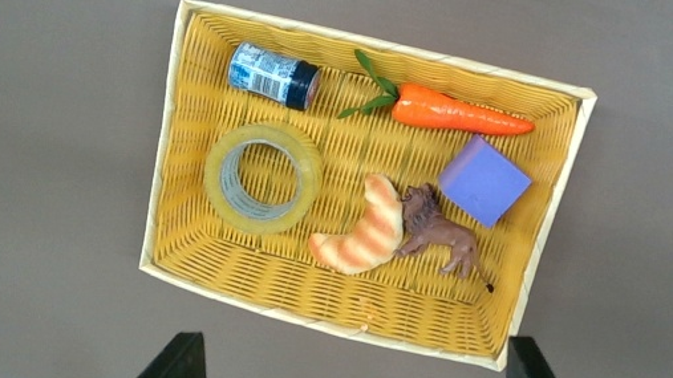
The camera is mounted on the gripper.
Prompt: Hey, quick one: is the tape or the yellow basket at (401, 305) the smaller object in real life?
Response: the tape

Prompt: Left or right: which way does the carrot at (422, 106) travel to reach the tape in this shot?
Response: left

Prompt: Horizontally, relative to the tape, is the yellow basket at (401, 305) left or right in the picture?
Response: right

Prompt: Pretend the robot grabs the tape and brings it to the small brown toy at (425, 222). Does the gripper carry it left or right in the frame?
Response: right

Prompt: In this photo, which way must the carrot travel vertically to reach the yellow basket at (401, 305): up or down?
Response: down

Prompt: Vertically in the frame, which direction is the yellow basket at (401, 305) from the tape: down or up?
Response: down

Prompt: For the small brown toy to reach the yellow basket at (401, 305), which vertical direction in the image does it need to move?
Response: down

